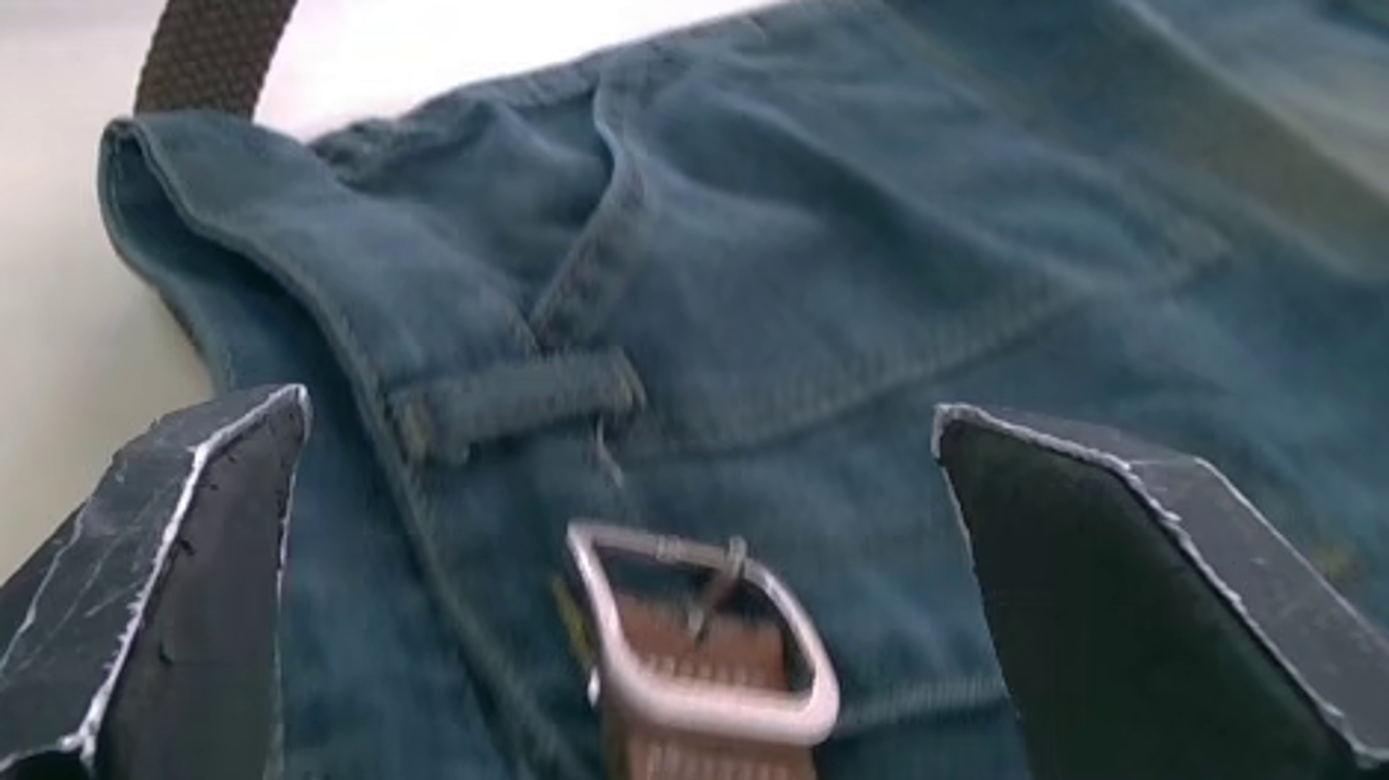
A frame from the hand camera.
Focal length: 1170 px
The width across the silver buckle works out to 3.6 cm.
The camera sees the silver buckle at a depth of 17.0 cm.
